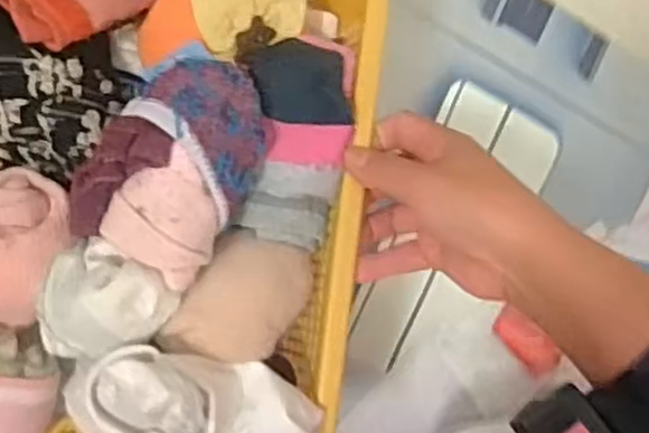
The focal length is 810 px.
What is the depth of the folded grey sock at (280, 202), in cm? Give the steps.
Opposite edges: (300, 165), (276, 244)
True span ≈ 4.5 cm
Apparent span = √((300 - 276)² + (244 - 165)²) = 83 px
Distance from the camera = focal length · true span / apparent span = 810 · 4.5 / 83 = 43.9 cm
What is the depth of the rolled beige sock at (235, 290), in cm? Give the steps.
Opposite edges: (285, 244), (208, 358)
True span ≈ 7.1 cm
Apparent span = √((285 - 208)² + (358 - 244)²) = 138 px
Distance from the camera = focal length · true span / apparent span = 810 · 7.1 / 138 = 41.7 cm
